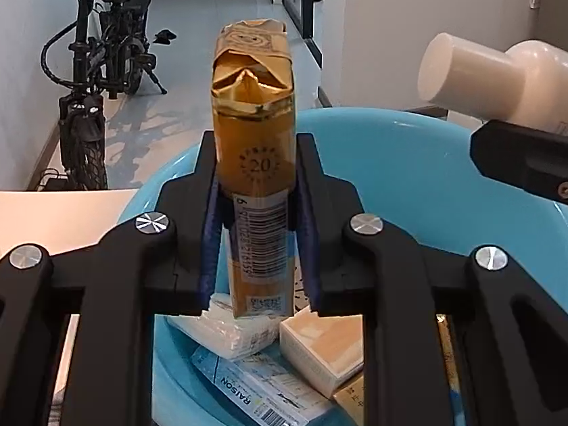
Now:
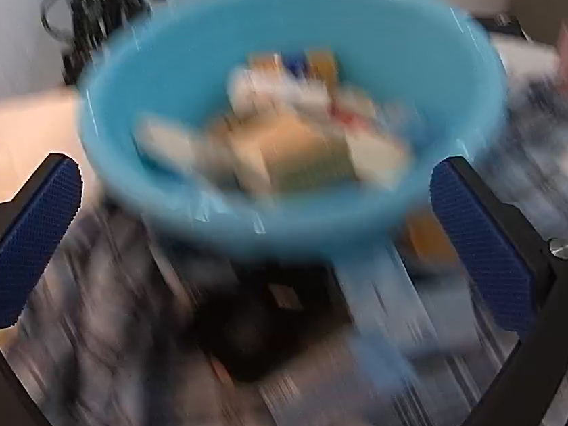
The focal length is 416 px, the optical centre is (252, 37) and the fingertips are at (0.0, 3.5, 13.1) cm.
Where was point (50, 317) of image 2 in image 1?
out of view
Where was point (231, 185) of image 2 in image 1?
[277, 363]
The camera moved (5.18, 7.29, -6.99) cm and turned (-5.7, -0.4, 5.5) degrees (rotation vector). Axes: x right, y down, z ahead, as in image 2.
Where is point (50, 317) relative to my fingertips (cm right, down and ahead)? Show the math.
In image 1: out of view, so can't triangulate
Depth: about 20.9 cm
Right of the camera: about -13.7 cm
Down from the camera: about 18.9 cm
Offset = (right, down, depth) - fingertips = (-13.7, 18.9, 20.9) - (0.0, 3.5, 13.1) = (-13.7, 15.4, 7.8) cm
If I closed now, would that point be between the fingertips? no
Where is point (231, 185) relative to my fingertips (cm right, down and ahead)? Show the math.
In image 1: (277, 363)
Lens distortion: too large to triangulate
Depth: about 30.8 cm
Right of the camera: about -1.6 cm
Down from the camera: about 11.5 cm
Offset = (right, down, depth) - fingertips = (-1.6, 11.5, 30.8) - (0.0, 3.5, 13.1) = (-1.6, 8.0, 17.7) cm
If I closed now, would that point be between the fingertips? no
